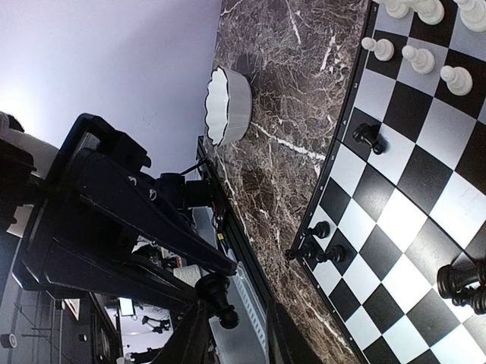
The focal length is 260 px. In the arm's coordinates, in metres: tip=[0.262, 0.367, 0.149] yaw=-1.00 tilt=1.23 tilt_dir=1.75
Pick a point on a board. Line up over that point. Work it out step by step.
Board: at (404, 208)
Spot straight below the gripper: (413, 256)
Gap right in the picture ≈ -0.012 m
Gap up in the picture ≈ 0.030 m
Picture right, in the arm's axes = (cos(yaw), sin(yaw)) = (cos(-1.00), sin(-1.00)) = (0.540, -0.841)
Picture up, in the arm's axes = (-sin(yaw), cos(yaw)) = (0.841, 0.540)
Move = gap right × picture right + gap up × picture up = -0.012 × (0.540, -0.841) + 0.030 × (0.841, 0.540) = (0.019, 0.026) m
Target = tip + move = (0.262, 0.367) + (0.019, 0.026) = (0.281, 0.393) m
Distance to move = √(0.019² + 0.026²) = 0.032 m
Lined up before the move (within 0.02 m)? 0.032 ≥ 0.02, so no
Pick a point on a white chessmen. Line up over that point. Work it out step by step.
White chessmen: at (383, 48)
Spot straight below the gripper: (413, 256)
Gap right in the picture ≈ -0.016 m
Gap up in the picture ≈ 0.135 m
Picture right, in the arm's axes = (cos(yaw), sin(yaw)) = (cos(-1.00), sin(-1.00)) = (0.540, -0.841)
Picture up, in the arm's axes = (-sin(yaw), cos(yaw)) = (0.841, 0.540)
Move = gap right × picture right + gap up × picture up = -0.016 × (0.540, -0.841) + 0.135 × (0.841, 0.540) = (0.105, 0.086) m
Target = tip + move = (0.262, 0.367) + (0.105, 0.086) = (0.367, 0.453) m
Distance to move = √(0.105² + 0.086²) = 0.136 m
Lined up before the move (within 0.02 m)? 0.136 ≥ 0.02, so no
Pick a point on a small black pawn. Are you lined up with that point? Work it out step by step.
Small black pawn: at (363, 134)
Spot straight below the gripper: (413, 256)
Gap right in the picture ≈ -0.044 m
Gap up in the picture ≈ 0.079 m
Picture right, in the arm's axes = (cos(yaw), sin(yaw)) = (cos(-1.00), sin(-1.00)) = (0.540, -0.841)
Picture up, in the arm's axes = (-sin(yaw), cos(yaw)) = (0.841, 0.540)
Move = gap right × picture right + gap up × picture up = -0.044 × (0.540, -0.841) + 0.079 × (0.841, 0.540) = (0.043, 0.080) m
Target = tip + move = (0.262, 0.367) + (0.043, 0.080) = (0.305, 0.447) m
Distance to move = √(0.043² + 0.080²) = 0.091 m
Lined up (within 0.02 m)? 0.091 ≥ 0.02, so no
